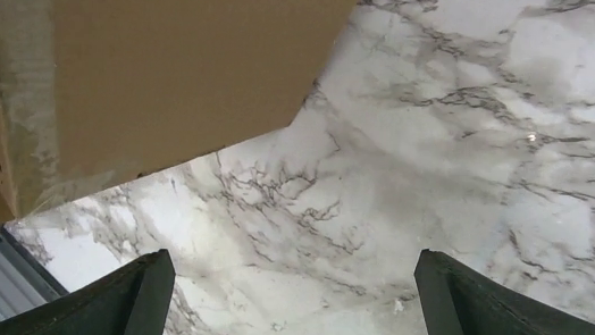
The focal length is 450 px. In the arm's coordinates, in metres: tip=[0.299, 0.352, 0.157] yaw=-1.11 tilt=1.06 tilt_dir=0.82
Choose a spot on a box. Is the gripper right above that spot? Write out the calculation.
Box: at (123, 55)
Spot straight below the gripper: (424, 254)
Error right in the picture ≈ -0.048 m
Error up in the picture ≈ 0.073 m
Picture right, in the arm's axes = (cos(yaw), sin(yaw)) = (cos(-1.11), sin(-1.11)) = (0.445, -0.896)
Picture up, in the arm's axes = (-sin(yaw), cos(yaw)) = (0.896, 0.445)
Move = error right × picture right + error up × picture up = -0.048 × (0.445, -0.896) + 0.073 × (0.896, 0.445) = (0.044, 0.075) m
New position = tip + move = (0.299, 0.352) + (0.044, 0.075) = (0.343, 0.427) m
Distance to move = √(0.044² + 0.075²) = 0.087 m
Lined up (within 0.02 m)? 0.087 ≥ 0.02, so no
